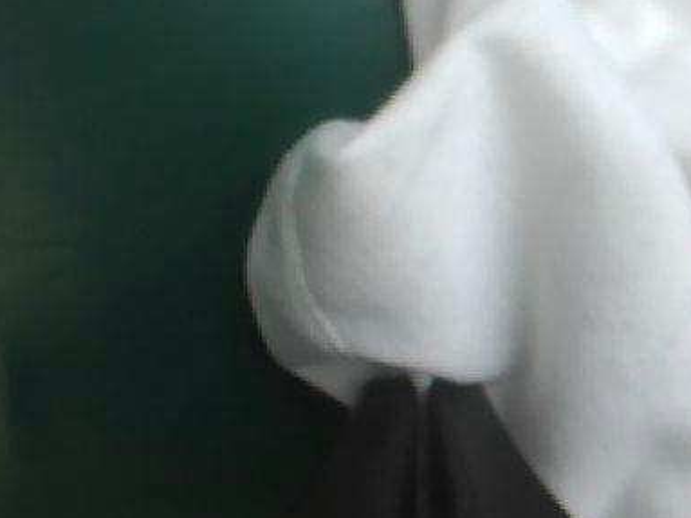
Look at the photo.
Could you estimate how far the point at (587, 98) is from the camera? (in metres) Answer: 0.114 m
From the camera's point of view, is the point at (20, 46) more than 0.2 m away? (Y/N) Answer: N
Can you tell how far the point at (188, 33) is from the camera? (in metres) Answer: 0.121 m
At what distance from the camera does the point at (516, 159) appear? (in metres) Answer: 0.118 m
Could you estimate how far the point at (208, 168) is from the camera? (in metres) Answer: 0.126 m
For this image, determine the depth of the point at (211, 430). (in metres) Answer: 0.134 m
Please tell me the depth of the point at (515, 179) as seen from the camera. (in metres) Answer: 0.119 m
